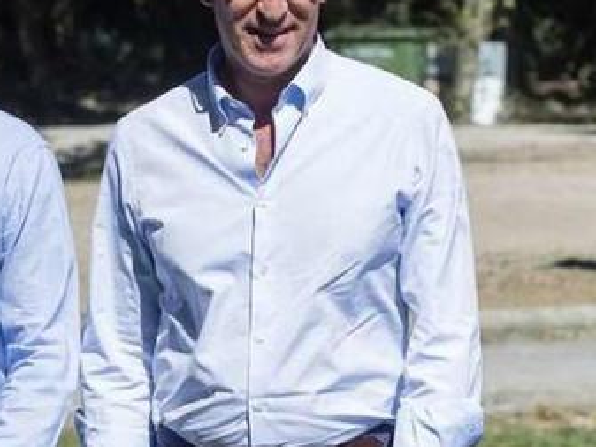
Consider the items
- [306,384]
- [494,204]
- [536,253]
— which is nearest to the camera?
[306,384]

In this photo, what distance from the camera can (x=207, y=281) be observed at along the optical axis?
11.7 ft

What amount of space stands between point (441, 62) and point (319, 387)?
29284mm

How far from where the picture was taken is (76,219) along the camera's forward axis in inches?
737

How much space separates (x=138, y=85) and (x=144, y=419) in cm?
3714

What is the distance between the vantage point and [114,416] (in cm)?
367

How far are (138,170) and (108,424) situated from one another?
1.33 ft

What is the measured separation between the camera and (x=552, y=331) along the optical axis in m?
12.2

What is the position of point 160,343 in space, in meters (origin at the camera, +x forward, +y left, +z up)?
(3.67, 0.22, -0.19)

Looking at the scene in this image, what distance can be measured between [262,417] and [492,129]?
2769 cm

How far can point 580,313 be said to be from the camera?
1248cm

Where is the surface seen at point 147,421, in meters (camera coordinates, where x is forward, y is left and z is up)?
(3.70, 0.24, -0.32)

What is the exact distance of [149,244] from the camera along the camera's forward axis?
143 inches

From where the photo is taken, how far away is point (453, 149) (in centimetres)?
367

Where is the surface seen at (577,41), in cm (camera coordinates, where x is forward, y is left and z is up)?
(4095, -496, 323)

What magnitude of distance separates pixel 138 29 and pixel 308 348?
3843 centimetres

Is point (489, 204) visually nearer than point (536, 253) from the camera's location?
No

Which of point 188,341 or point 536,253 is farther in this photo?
point 536,253

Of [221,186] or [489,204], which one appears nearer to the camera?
[221,186]

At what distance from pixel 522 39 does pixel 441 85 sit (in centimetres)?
615

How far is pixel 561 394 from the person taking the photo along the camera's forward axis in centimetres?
1032

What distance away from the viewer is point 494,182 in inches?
874

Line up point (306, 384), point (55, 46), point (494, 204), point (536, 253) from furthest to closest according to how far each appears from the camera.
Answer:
point (55, 46) → point (494, 204) → point (536, 253) → point (306, 384)
